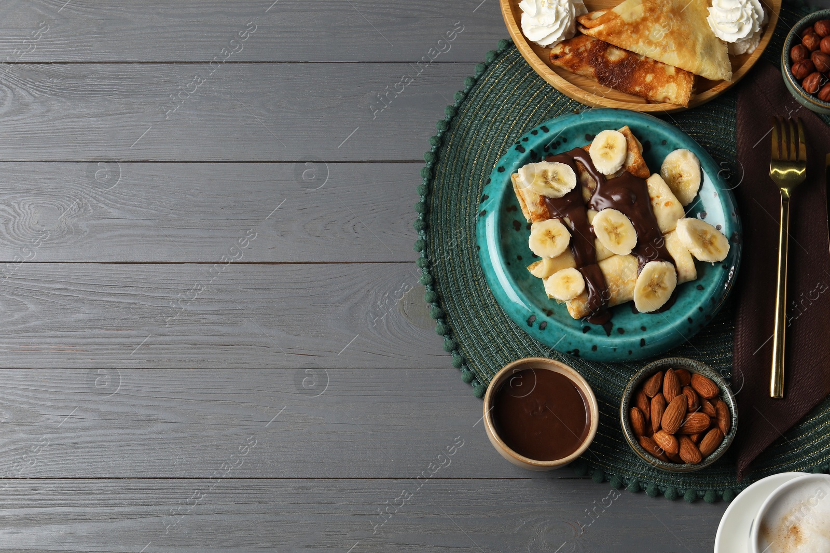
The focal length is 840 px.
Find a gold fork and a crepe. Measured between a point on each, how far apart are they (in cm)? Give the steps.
Gold fork: at (787, 184), depth ≈ 62.9 cm
Crepe: at (623, 70), depth ≈ 63.9 cm
Difference across the image ≈ 14.9 cm
Depth difference = 63.9 - 62.9 = 1.0 cm
Straight-line distance = sqrt(difference across the image^2 + depth difference^2) = sqrt(14.9^2 + 1.0^2) = 14.9 cm
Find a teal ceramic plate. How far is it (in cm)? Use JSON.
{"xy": [626, 323], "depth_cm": 60.0}
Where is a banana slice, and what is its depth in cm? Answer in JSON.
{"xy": [548, 178], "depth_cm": 60.4}
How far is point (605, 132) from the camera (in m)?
0.61
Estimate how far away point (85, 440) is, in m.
0.65
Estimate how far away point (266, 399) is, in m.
0.65
